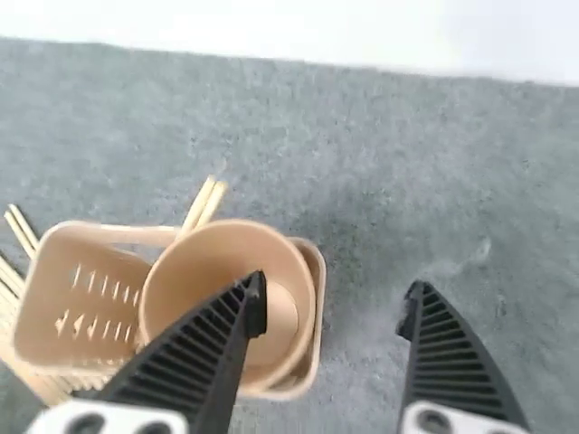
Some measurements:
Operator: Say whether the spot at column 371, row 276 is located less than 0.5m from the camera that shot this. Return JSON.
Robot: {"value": true}
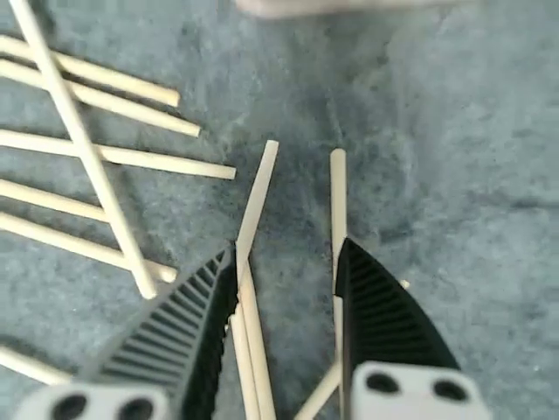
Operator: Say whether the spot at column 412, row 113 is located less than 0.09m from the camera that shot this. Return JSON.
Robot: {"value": false}
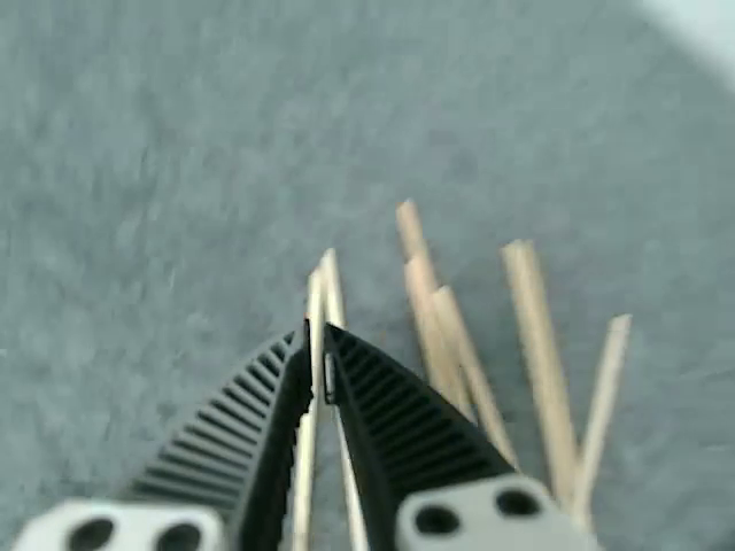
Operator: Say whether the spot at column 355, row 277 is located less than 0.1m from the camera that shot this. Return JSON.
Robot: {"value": false}
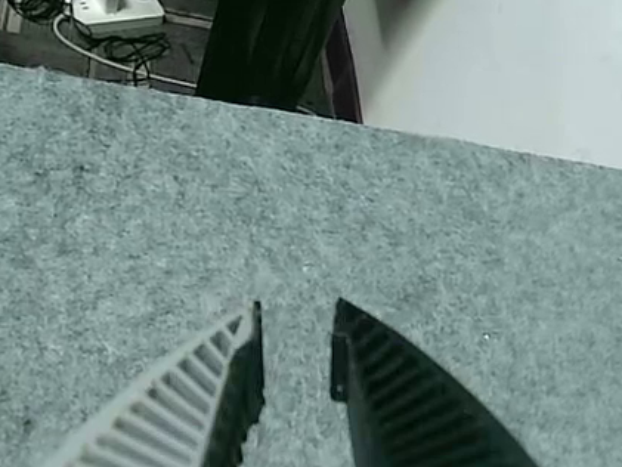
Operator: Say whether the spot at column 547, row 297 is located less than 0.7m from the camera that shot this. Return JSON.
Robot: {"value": true}
